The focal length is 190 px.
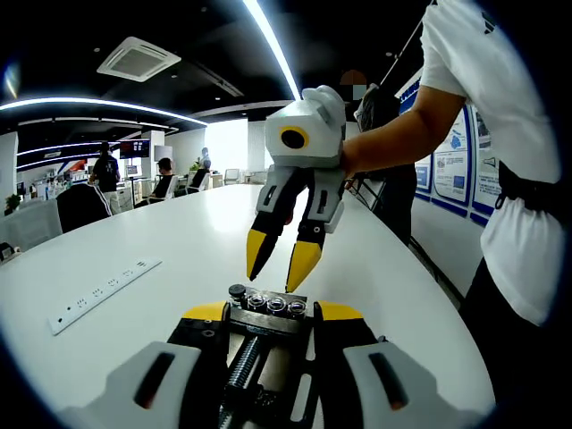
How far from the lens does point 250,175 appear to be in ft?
16.61

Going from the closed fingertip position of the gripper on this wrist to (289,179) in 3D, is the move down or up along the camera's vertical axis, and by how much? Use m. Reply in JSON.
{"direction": "up", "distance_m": 0.101}

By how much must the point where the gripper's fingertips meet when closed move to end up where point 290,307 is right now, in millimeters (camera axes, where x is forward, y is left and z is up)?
(63, -8, -34)

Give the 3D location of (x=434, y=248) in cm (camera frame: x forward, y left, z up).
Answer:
(161.0, -178.9, -35.5)

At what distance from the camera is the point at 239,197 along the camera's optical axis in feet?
3.55

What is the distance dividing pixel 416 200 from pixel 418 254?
0.75 meters

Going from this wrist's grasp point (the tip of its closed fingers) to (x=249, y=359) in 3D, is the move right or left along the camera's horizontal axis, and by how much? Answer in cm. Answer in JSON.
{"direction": "left", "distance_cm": 2.9}

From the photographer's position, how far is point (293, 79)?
8.394 ft

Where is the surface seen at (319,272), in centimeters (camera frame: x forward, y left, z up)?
(33.7, -7.4, -10.1)

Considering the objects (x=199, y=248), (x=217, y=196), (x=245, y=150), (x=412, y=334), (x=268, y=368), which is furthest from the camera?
(x=245, y=150)

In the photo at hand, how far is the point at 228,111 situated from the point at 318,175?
5455 mm

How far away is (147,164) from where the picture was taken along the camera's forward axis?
170.69 inches

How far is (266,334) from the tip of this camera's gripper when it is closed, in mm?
69

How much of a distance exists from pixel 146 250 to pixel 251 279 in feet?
1.17

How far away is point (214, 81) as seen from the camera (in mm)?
3051

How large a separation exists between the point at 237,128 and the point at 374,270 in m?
5.85

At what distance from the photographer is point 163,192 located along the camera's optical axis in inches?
88.68

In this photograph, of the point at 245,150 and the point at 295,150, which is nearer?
the point at 295,150

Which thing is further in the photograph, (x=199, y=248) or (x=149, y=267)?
(x=199, y=248)

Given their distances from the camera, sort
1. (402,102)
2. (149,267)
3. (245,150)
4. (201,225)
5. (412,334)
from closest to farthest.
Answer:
(412,334), (149,267), (201,225), (402,102), (245,150)

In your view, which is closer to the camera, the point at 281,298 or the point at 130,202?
the point at 281,298

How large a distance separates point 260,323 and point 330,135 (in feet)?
0.63

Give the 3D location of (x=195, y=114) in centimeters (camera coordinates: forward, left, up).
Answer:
(446.1, 241.7, 296.6)

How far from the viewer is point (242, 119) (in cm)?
515.8

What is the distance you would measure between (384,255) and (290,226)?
0.967 feet

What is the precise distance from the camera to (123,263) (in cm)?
30.1

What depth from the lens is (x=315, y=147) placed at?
0.559 feet
